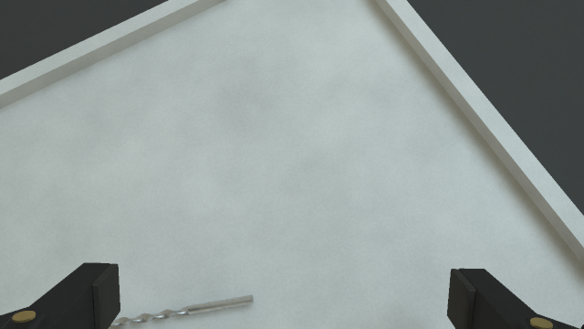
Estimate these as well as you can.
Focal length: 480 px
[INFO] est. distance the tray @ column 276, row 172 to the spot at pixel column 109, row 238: 74 millimeters.
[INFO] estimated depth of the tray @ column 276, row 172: 203 millimeters.
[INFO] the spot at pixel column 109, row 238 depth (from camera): 198 millimeters.
